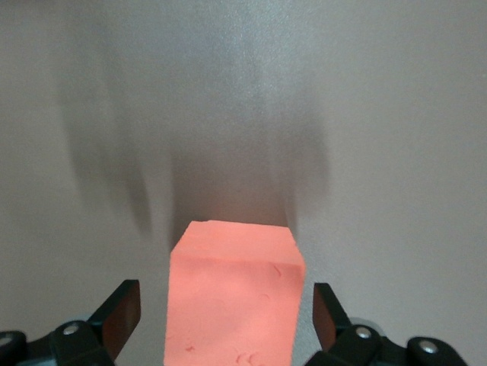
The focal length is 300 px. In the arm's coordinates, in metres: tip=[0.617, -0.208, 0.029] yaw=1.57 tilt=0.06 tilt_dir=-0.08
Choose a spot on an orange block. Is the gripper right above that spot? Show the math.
Orange block: at (232, 302)
Where the gripper would land: (227, 298)
Gap right in the picture ≈ 0.004 m
Gap up in the picture ≈ 0.012 m
Picture right, in the arm's axes = (cos(yaw), sin(yaw)) = (cos(1.57), sin(1.57)) = (0.001, 1.000)
Picture up, in the arm's axes = (-sin(yaw), cos(yaw)) = (-1.000, 0.001)
Move = gap right · picture right + gap up · picture up = 0.004 · (0.001, 1.000) + 0.012 · (-1.000, 0.001) = (-0.012, 0.004) m
Target = tip + move = (0.617, -0.208) + (-0.012, 0.004) = (0.605, -0.204) m
Distance to move = √((-0.012)² + 0.004²) = 0.013 m
Lined up (within 0.02 m)? 0.013 < 0.02, so yes
